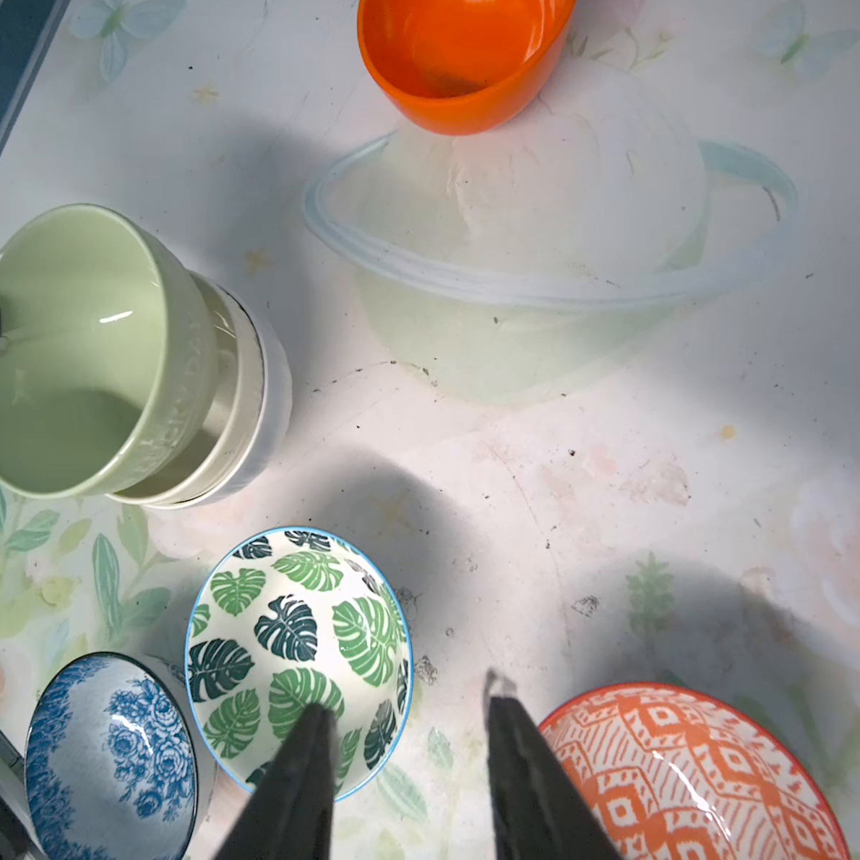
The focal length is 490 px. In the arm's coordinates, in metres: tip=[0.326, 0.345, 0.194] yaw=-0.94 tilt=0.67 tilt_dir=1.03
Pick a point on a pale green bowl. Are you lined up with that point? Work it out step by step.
Pale green bowl: pixel (90, 388)
Spot straight below the gripper: (497, 590)
Error right in the image ≈ -0.180 m
Error up in the image ≈ 0.092 m
Image right, in the arm's axes = (cos(yaw), sin(yaw)) = (cos(-0.94), sin(-0.94)) = (0.590, -0.808)
Image up, in the arm's axes = (-sin(yaw), cos(yaw)) = (0.808, 0.590)
Move = error right · image right + error up · image up = -0.180 · (0.590, -0.808) + 0.092 · (0.808, 0.590) = (-0.032, 0.200) m
New position = tip + move = (0.326, 0.345) + (-0.032, 0.200) = (0.294, 0.545) m
Distance to move = √((-0.032)² + 0.200²) = 0.203 m
Lined up (within 0.02 m)? 0.203 ≥ 0.02, so no
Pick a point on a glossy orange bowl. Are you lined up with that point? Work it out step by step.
Glossy orange bowl: pixel (461, 54)
Spot straight below the gripper: (497, 590)
Error right in the image ≈ -0.013 m
Error up in the image ≈ 0.292 m
Image right, in the arm's axes = (cos(yaw), sin(yaw)) = (cos(-0.94), sin(-0.94)) = (0.590, -0.808)
Image up, in the arm's axes = (-sin(yaw), cos(yaw)) = (0.808, 0.590)
Move = error right · image right + error up · image up = -0.013 · (0.590, -0.808) + 0.292 · (0.808, 0.590) = (0.228, 0.183) m
New position = tip + move = (0.326, 0.345) + (0.228, 0.183) = (0.554, 0.528) m
Distance to move = √(0.228² + 0.183²) = 0.292 m
Lined up (within 0.02 m)? 0.292 ≥ 0.02, so no
